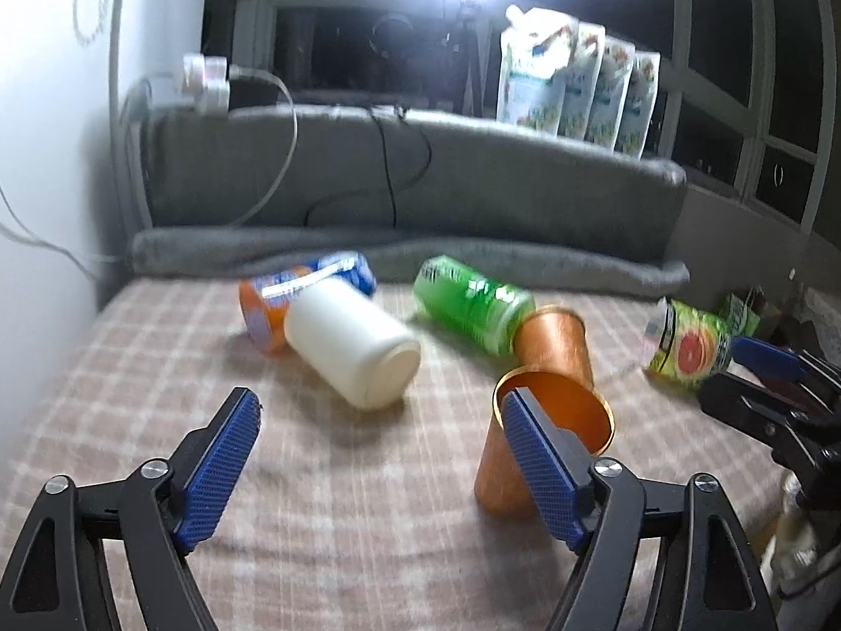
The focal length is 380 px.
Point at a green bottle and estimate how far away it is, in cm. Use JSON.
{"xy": [481, 308], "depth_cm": 33.3}
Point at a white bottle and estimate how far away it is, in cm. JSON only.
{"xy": [359, 350], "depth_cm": 25.1}
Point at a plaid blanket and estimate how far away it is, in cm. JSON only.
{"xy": [352, 526], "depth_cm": 19.4}
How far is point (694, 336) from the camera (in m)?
0.279
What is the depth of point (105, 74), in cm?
32.3
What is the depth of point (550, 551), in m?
0.177
